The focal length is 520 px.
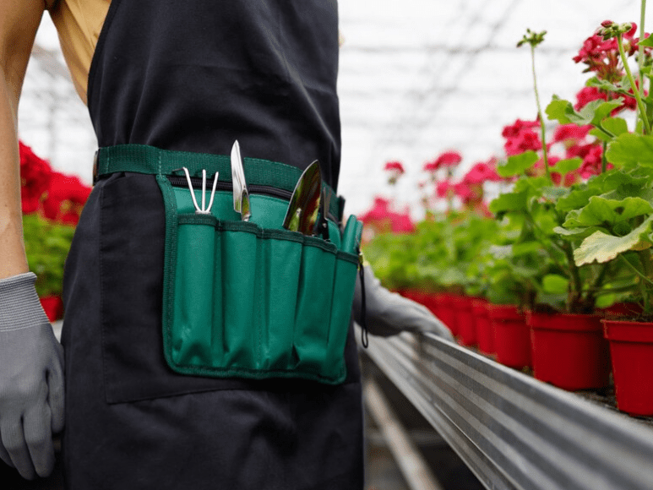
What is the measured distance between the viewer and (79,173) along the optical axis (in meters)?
12.3

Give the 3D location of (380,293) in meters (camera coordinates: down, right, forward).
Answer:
(0.11, 0.12, 1.14)

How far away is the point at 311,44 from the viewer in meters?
0.90

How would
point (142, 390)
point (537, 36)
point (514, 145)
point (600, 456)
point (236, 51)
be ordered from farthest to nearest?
point (514, 145) → point (537, 36) → point (236, 51) → point (142, 390) → point (600, 456)

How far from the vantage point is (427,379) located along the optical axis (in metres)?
1.08

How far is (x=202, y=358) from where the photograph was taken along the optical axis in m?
0.69

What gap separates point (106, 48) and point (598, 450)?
0.76 meters

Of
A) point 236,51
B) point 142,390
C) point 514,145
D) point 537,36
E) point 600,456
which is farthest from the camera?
point 514,145

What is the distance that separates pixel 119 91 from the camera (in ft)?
2.47

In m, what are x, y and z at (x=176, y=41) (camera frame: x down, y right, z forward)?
(-0.29, -0.22, 0.75)

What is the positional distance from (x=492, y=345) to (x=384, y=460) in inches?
56.5

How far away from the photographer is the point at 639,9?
33.7 inches

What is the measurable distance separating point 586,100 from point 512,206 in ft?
0.91

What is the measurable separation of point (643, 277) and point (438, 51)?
8566mm

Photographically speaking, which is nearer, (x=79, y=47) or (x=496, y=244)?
(x=79, y=47)

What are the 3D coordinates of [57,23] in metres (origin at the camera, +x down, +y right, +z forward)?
(-0.35, -0.42, 0.81)

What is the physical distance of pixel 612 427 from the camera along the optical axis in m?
0.38

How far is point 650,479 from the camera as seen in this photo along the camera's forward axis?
0.34 m

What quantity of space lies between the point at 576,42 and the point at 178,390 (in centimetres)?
845

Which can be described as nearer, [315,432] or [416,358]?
[315,432]

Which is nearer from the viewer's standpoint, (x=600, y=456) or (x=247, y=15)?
(x=600, y=456)

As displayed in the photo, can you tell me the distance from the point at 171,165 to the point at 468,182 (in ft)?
5.22

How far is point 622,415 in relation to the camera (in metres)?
0.71
